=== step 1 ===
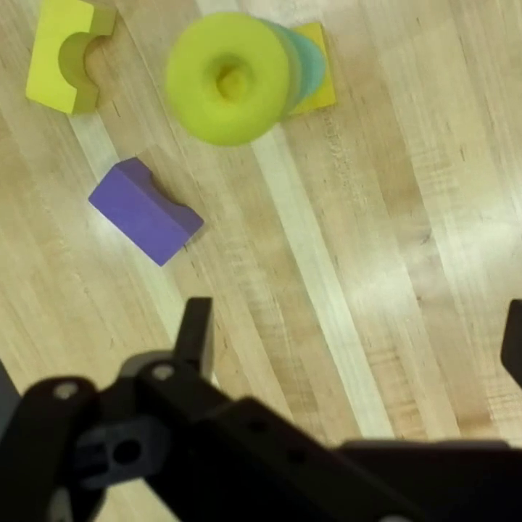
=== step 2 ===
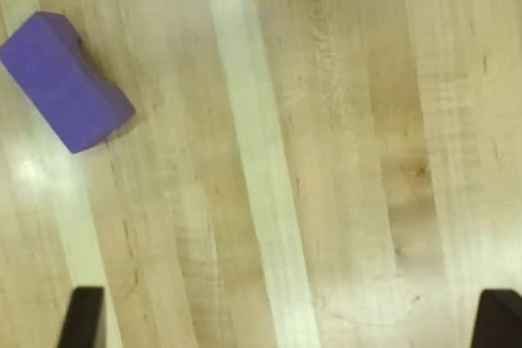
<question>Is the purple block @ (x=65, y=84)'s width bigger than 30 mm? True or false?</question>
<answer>true</answer>
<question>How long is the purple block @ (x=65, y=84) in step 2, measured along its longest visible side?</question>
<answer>80 mm</answer>
